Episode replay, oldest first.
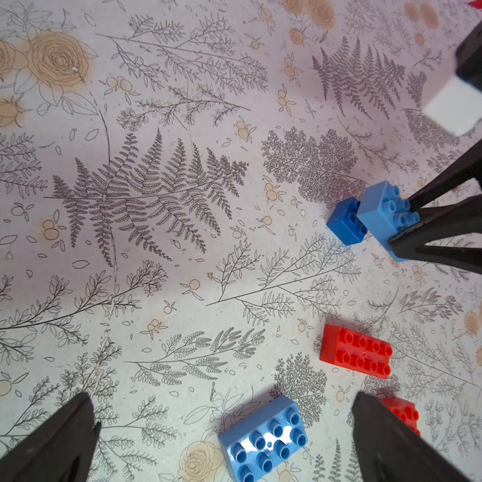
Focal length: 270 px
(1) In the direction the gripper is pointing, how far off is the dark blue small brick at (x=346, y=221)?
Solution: 178 mm or so.
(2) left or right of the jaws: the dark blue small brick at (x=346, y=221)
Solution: The dark blue small brick at (x=346, y=221)? right.
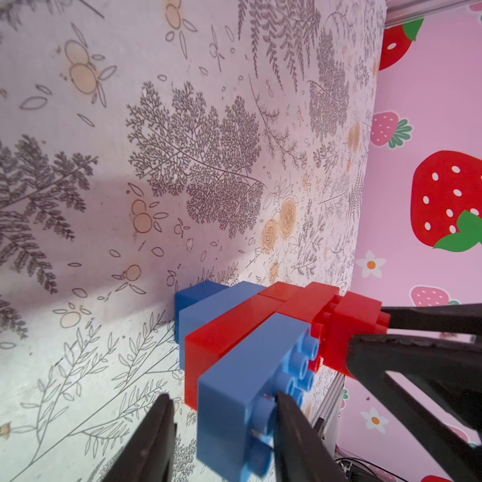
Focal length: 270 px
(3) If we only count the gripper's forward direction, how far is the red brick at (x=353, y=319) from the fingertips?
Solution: 44 mm ahead.
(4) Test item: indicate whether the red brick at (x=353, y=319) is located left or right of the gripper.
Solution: Should be right.
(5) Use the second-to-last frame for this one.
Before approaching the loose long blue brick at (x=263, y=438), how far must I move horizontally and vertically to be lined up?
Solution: Approximately 26 mm to the right and 114 mm down.
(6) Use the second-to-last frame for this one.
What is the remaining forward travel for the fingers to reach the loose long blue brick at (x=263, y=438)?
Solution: About 55 mm along the axis.
